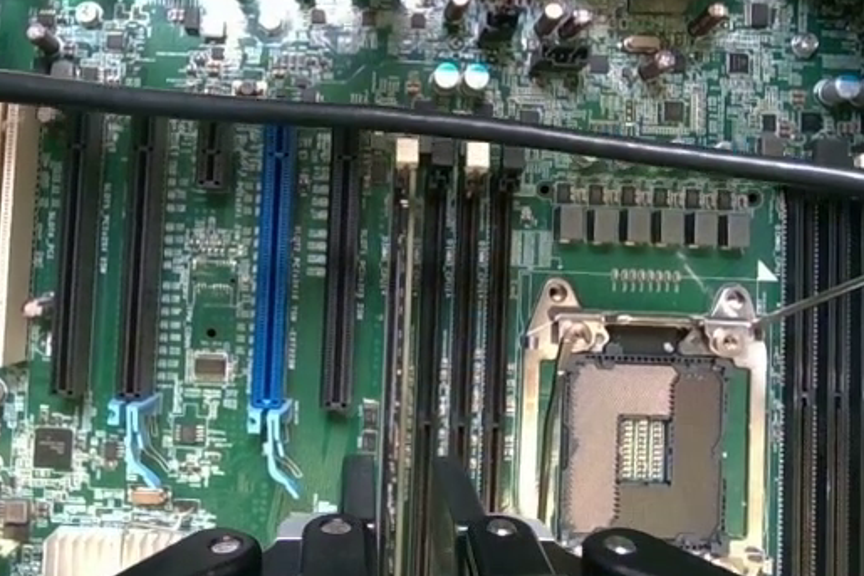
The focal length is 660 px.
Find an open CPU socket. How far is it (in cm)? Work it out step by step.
Position in the image: (645, 427)
Endpoints: (521, 422), (765, 431)
Size in pixels = √((765 − 521)² + (431 − 422)²) = 244 px
True size ≈ 7.7 cm
Depth = focal length × true size ÷ size in pixels = 660 × 7.7 ÷ 244 = 20.8 cm
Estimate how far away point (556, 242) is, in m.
0.206
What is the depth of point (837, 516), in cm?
20.1
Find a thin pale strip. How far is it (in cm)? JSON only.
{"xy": [403, 326], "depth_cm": 20.4}
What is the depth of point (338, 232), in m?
0.204
